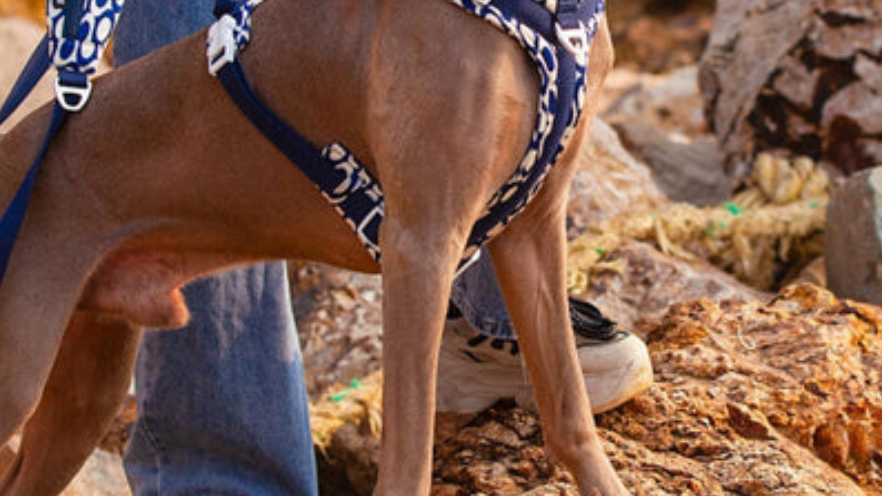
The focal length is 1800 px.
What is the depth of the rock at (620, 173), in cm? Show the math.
Endpoints: (596, 119), (628, 215)
True size ~ 31.1 cm
Apparent size = sqrt((628 - 596)**2 + (215 - 119)**2) = 101 px
Depth = focal length * true size / apparent size = 1800 * 31.1 / 101 = 554.3 cm
